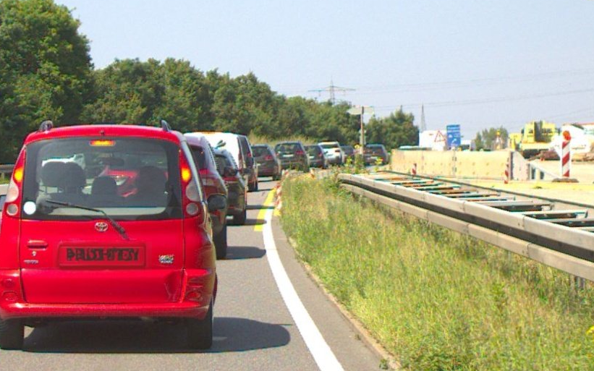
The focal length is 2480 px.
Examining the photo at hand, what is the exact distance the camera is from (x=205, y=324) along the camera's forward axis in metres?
18.1

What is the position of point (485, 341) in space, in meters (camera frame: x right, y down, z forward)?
(1.23, 1.01, 16.26)

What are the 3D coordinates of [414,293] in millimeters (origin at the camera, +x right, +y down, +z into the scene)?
(914, 839, 19383)

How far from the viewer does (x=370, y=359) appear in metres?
17.7

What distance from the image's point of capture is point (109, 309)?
17.7 m

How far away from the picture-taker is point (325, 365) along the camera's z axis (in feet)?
56.8

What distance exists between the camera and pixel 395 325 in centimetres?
1848

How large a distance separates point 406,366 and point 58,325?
2.94 meters

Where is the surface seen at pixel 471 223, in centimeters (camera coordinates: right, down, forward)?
(163, 35, 2326)

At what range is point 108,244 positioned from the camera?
58.0 feet

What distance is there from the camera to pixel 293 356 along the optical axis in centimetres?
1783

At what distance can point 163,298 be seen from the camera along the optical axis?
17.7 metres

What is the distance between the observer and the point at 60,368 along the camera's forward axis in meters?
16.9

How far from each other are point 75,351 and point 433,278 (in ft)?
14.1

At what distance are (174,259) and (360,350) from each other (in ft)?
5.49

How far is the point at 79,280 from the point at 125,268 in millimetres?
336
